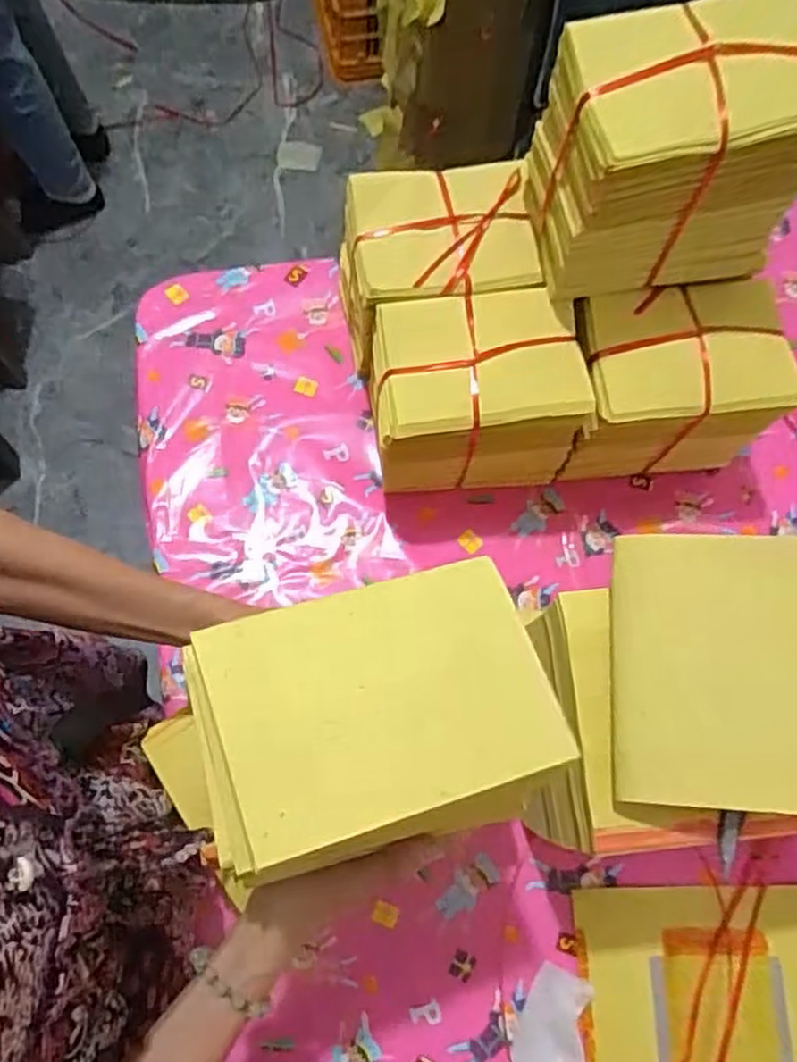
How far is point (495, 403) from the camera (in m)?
0.572
